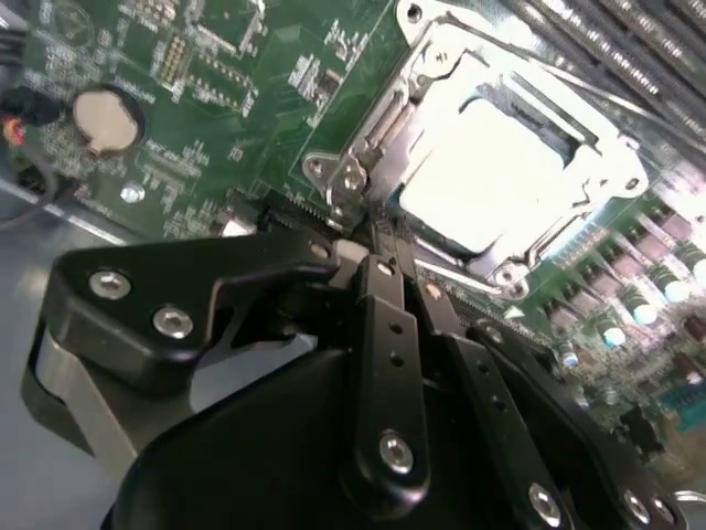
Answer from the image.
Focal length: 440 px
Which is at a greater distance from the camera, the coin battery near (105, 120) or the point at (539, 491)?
The coin battery near (105, 120)
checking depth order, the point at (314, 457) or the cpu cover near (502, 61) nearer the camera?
The point at (314, 457)
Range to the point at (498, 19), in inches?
4.9 inches
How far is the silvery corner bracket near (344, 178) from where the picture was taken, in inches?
5.8 inches
